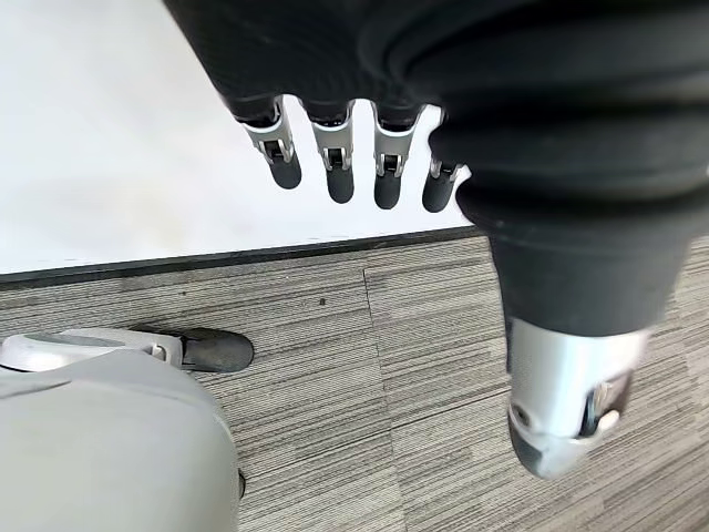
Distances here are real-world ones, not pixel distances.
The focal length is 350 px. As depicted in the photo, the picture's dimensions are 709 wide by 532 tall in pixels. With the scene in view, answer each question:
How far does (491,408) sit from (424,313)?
9.90 inches

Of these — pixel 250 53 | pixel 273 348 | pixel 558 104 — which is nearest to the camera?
pixel 558 104

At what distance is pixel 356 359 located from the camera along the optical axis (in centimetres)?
63.9

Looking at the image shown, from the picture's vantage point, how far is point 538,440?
3.02 inches

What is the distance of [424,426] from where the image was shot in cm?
67.5

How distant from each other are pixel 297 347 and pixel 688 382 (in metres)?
1.100

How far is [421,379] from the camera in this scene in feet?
2.230

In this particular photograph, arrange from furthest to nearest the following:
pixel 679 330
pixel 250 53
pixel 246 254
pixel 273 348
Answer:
pixel 679 330
pixel 273 348
pixel 246 254
pixel 250 53

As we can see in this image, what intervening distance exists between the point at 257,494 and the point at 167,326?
30.8 centimetres

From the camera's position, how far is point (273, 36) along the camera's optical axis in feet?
0.214

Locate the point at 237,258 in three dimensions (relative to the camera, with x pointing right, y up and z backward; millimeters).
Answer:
(-206, 43, -578)

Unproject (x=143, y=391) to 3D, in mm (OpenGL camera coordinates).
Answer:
(-107, -52, -171)

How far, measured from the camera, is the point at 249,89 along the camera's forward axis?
3.31 inches

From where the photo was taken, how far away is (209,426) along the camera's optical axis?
17.3 cm

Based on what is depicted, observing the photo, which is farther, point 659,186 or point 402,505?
point 402,505

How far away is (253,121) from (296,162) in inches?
1.92

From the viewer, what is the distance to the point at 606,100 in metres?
0.043

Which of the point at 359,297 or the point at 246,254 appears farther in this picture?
the point at 359,297

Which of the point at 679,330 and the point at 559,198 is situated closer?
the point at 559,198

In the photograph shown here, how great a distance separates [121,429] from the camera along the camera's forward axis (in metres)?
0.145

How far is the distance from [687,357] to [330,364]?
103.4 centimetres

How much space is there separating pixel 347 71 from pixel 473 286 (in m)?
0.706

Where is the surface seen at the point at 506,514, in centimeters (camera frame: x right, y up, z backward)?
(29.8, -47.6, -72.3)
